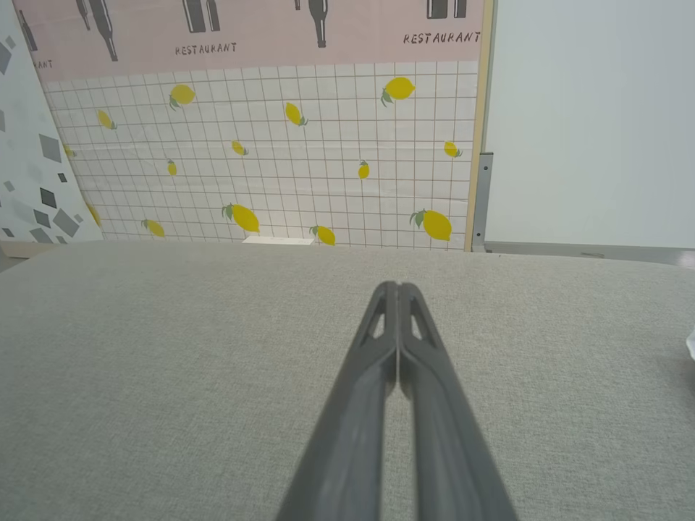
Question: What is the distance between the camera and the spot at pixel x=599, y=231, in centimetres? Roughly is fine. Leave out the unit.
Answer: 104

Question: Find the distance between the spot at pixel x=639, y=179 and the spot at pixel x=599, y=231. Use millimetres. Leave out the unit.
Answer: 187

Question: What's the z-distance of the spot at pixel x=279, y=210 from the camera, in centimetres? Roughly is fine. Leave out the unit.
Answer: 112

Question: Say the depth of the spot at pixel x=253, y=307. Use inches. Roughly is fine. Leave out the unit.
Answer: 16

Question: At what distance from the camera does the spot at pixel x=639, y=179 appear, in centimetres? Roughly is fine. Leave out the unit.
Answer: 94

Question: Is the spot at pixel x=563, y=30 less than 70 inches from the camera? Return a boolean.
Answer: true

